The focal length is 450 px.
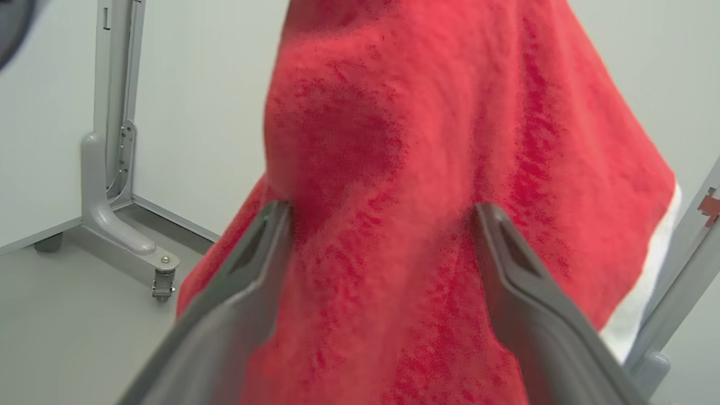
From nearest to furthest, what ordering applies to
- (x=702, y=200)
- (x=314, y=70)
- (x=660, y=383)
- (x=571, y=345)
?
(x=571, y=345)
(x=314, y=70)
(x=702, y=200)
(x=660, y=383)

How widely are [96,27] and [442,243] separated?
794 millimetres

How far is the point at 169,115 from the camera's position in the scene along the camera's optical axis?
0.864 m

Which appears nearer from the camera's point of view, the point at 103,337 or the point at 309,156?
the point at 309,156

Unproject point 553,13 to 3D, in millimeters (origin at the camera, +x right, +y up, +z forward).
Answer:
(48, 47, 107)

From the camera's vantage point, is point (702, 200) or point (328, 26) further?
point (702, 200)

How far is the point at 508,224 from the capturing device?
0.321ft

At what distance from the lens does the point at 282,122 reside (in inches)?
3.96

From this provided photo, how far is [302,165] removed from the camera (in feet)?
0.341

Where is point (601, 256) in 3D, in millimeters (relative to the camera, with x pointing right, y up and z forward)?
(64, -14, 117)

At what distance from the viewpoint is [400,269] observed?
10.5 centimetres

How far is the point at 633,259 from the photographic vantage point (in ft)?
0.402

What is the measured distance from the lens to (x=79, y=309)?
30.44 inches

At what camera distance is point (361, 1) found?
0.311ft

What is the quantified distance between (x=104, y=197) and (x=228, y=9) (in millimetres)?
421

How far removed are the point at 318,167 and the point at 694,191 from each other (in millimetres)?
680

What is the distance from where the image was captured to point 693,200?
1.974 feet

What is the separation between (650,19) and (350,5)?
61.8 centimetres

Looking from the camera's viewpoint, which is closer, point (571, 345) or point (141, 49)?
point (571, 345)

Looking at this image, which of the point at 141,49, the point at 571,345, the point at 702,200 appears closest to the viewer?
the point at 571,345

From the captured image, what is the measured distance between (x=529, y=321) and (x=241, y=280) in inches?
2.06

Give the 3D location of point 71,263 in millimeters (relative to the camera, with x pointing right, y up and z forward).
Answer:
(-550, -117, 860)

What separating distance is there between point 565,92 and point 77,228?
40.91 inches
